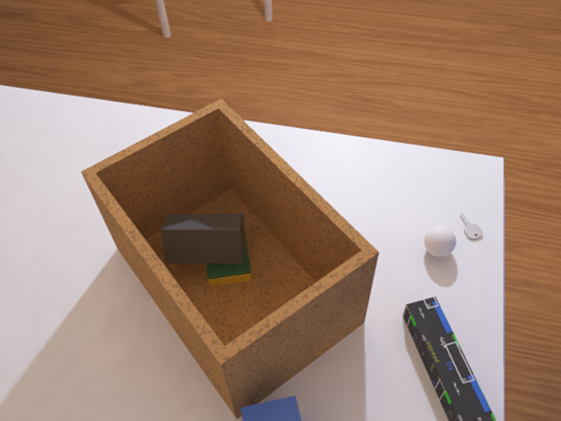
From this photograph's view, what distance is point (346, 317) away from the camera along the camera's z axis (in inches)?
26.69

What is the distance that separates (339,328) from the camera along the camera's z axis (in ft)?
2.26

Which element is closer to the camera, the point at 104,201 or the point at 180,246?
the point at 104,201

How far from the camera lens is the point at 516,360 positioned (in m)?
1.34

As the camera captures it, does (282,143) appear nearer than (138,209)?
No

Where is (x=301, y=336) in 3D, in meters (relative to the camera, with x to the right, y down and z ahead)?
(0.023, 0.137, 0.624)

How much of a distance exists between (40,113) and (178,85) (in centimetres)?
98.5

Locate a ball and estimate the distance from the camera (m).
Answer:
(440, 240), 0.764 m

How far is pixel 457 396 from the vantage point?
646 millimetres

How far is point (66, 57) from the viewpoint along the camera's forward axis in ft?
6.69

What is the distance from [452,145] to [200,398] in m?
1.29

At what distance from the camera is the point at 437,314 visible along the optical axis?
70.7cm

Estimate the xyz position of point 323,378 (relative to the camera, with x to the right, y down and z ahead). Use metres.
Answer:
(0.053, 0.204, 0.698)

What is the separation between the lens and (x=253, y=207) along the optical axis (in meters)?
0.83

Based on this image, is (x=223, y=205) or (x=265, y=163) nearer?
(x=265, y=163)

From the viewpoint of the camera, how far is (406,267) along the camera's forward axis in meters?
0.79

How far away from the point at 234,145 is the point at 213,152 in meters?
0.04

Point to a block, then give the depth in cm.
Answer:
(203, 239), 72.9 cm

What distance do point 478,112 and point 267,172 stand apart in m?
1.31
